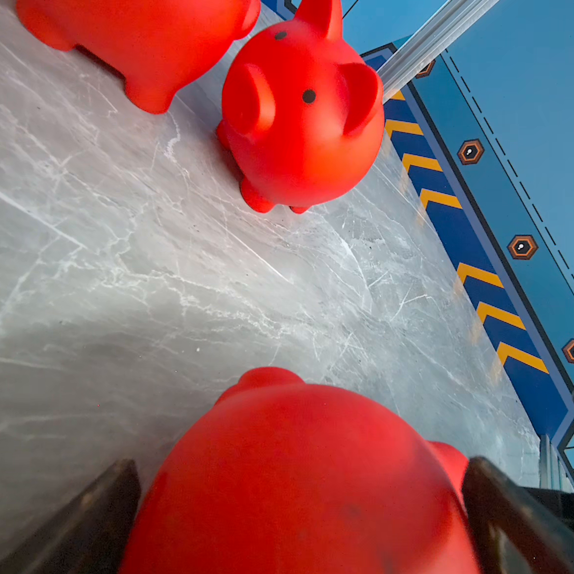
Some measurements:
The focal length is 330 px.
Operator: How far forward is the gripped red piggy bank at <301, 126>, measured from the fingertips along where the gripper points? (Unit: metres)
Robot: Counting only the direction the gripper points, the gripped red piggy bank at <301, 126> is ahead of the jaw tips by 0.135 m.
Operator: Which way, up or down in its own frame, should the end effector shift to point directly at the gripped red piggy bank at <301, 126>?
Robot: In the gripper's own frame, the vertical direction toward the gripped red piggy bank at <301, 126> is up.
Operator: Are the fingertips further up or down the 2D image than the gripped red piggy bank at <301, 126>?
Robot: The fingertips are further down in the 2D image.
